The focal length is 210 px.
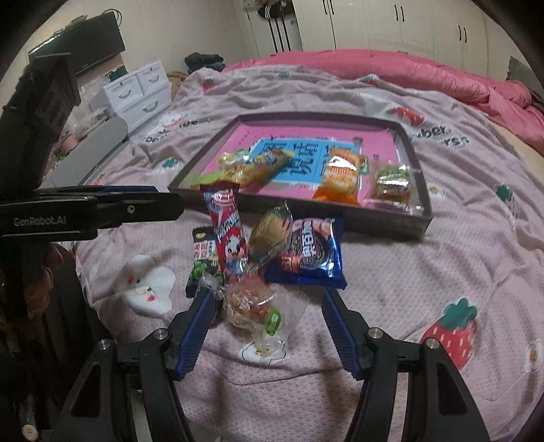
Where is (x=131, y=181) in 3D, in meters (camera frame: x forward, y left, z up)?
(0.344, 0.280, 0.115)

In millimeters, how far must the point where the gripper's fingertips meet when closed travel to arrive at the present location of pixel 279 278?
43

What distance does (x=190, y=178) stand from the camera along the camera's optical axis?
27.7cm

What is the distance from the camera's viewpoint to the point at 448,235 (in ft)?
0.49

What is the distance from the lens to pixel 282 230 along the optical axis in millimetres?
169

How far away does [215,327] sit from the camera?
6.28 inches

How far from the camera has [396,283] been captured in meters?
0.15

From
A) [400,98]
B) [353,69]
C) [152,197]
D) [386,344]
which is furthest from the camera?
[353,69]

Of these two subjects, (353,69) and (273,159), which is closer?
(273,159)

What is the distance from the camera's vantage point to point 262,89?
446 millimetres

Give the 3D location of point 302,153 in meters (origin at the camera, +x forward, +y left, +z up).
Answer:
(0.281, -0.047, 0.121)

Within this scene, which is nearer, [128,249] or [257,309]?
[257,309]

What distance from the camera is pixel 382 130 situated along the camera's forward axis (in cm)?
28.2

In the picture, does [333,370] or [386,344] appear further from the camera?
[333,370]

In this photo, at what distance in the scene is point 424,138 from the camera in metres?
0.24

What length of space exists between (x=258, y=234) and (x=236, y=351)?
96mm

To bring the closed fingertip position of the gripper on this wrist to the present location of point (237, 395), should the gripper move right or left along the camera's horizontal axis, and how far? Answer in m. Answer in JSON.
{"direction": "left", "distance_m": 0.025}

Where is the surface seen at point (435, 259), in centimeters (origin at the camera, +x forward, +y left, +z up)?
(14.5, -15.0, -1.9)

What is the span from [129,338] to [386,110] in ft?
1.79

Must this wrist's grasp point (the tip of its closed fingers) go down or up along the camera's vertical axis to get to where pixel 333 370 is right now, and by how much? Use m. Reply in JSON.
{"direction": "down", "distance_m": 0.057}

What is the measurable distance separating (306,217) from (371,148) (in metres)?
0.18

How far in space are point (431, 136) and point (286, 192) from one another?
11.64 inches

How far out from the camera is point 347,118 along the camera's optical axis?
0.984ft

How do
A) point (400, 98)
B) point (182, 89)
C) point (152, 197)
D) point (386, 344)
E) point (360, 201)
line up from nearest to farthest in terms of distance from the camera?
1. point (386, 344)
2. point (152, 197)
3. point (360, 201)
4. point (400, 98)
5. point (182, 89)

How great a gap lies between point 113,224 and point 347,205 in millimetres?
173

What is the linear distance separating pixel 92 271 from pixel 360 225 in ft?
1.20

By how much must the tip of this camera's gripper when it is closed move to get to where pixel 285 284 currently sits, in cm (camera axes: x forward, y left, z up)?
(4.4, -1.2, -0.2)
